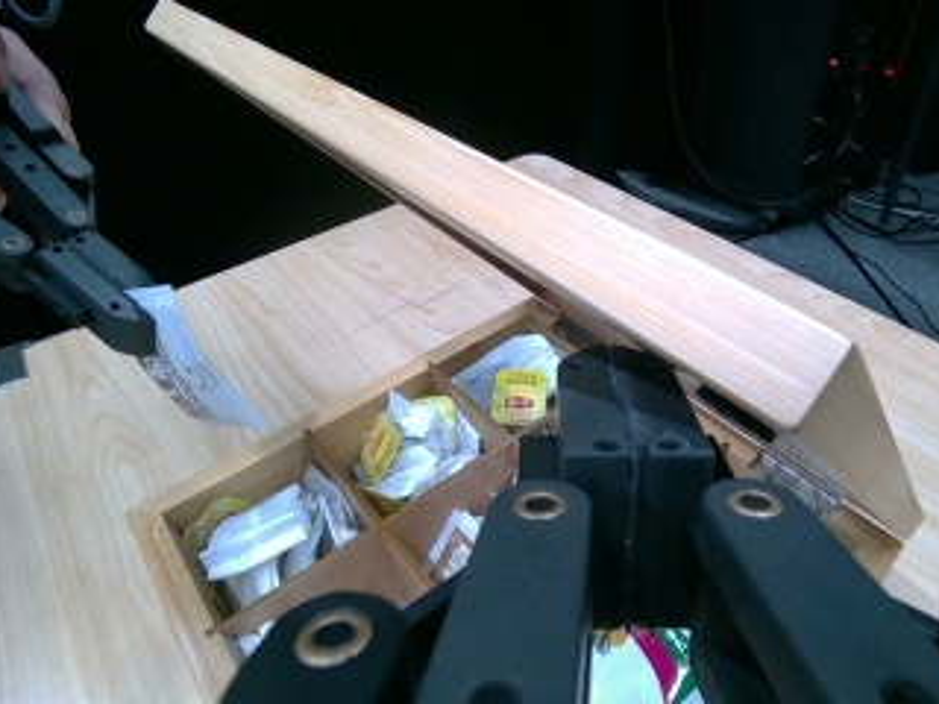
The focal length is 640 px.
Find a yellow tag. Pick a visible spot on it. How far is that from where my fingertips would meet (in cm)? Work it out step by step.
Where the fingertips would meet: pixel (607, 389), depth: about 11.2 cm
Yellow tag: pixel (520, 385), depth: about 33.7 cm
Forward = object depth - fingertip depth = 33.7 - 11.2 = 22.5 cm
Right of the fingertips: about -2.8 cm
Down from the fingertips: about 1.1 cm
Straight-line distance = sqrt(forward^2 + right^2 + down^2) = sqrt(22.5^2 + (-2.8)^2 + 1.1^2) = 22.7 cm
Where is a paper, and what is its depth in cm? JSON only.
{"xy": [180, 368], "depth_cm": 21.6}
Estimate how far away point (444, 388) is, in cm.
33.2
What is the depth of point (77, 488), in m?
0.37
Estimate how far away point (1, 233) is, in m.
0.20
